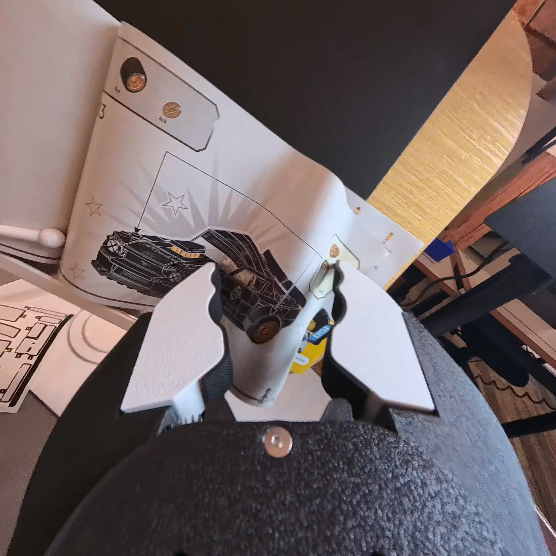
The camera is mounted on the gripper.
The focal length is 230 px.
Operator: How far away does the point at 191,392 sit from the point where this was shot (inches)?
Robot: roughly 2.5 inches
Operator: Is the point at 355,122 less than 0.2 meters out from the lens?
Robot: yes
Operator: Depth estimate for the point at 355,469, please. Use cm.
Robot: roughly 4.5 centimeters
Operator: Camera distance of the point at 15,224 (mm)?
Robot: roughly 124 millimeters
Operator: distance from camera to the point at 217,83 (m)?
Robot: roughly 0.108 meters
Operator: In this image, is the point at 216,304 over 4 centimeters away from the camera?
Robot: yes
